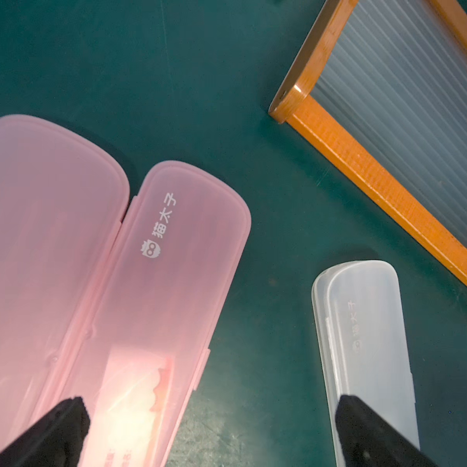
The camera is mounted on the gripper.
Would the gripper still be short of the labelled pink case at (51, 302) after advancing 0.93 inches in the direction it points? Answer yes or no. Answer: yes
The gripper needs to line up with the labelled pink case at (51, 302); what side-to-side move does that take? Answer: 0.089 meters to the left
